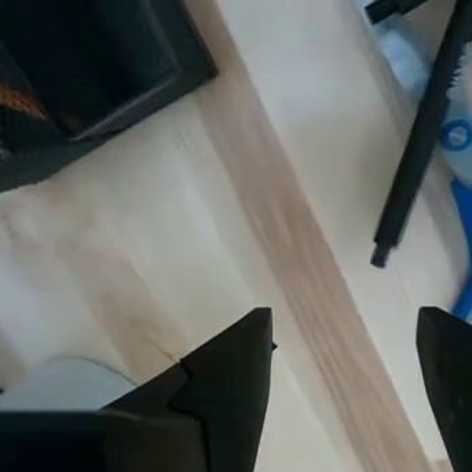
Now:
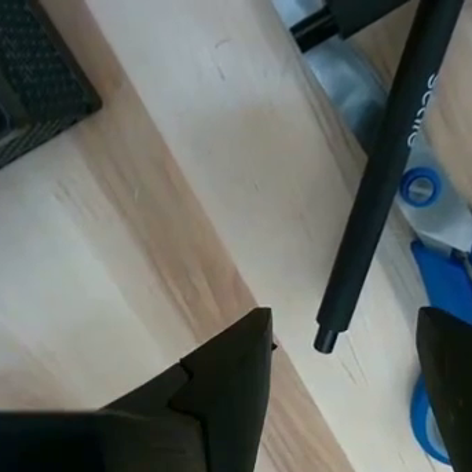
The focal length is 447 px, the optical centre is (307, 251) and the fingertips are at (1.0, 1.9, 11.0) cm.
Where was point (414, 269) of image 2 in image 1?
[453, 205]
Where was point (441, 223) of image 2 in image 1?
out of view
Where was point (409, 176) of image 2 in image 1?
[449, 126]
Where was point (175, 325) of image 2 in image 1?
[257, 255]
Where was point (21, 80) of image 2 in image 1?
[175, 45]
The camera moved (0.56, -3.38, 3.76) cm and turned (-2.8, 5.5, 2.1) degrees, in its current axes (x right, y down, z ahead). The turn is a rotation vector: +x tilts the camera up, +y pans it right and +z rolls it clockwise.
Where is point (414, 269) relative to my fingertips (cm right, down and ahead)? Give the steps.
In image 1: (453, 205)
Lens distortion: small
Corrected for the turn = (453, 205) rotated by (2.8, -5.5, -2.1) degrees = (405, 180)
Shift in y = 180 − 269 = -89 px
Pixels from centre = 180 − 251 = -71 px
Depth = (focal length × move down − pixels from centre × move ahead) ÷ shift = (447 × (-3.38) − (-71) × 3.76) ÷ (-89) = (-1510.86 − (-266.96)) ÷ (-89) = -1243.9 ÷ (-89) = 14.0 cm
Right of the camera = (x − centre x) × depth ÷ focal length = (414 − 307) × 14.0 ÷ 447 = 3.4 cm
Down from the camera = (y − centre y) × depth ÷ focal length = (269 − 251) × 14.0 ÷ 447 = 0.6 cm
Offset = (right, down, depth) − fingertips = (3.4, 0.6, 14.0) − (1.0, 1.9, 11.0) = (2.4, -1.3, 3.0) cm
Between the fingers? no
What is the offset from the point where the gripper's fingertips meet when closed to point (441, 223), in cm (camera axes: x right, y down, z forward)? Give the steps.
In image 1: out of view, so can't triangulate
Estimated depth ≈ 12.9 cm
Right of the camera = (x − centre x) × depth ÷ focal length = (441 − 307) × 12.9 ÷ 447 = 3.9 cm
Down from the camera = (y − centre y) × depth ÷ focal length = (223 − 251) × 12.9 ÷ 447 = -0.8 cm
Offset = (right, down, depth) − fingertips = (3.9, -0.8, 12.9) − (1.0, 1.9, 11.0) = (2.9, -2.7, 1.9) cm
Between the fingers? no
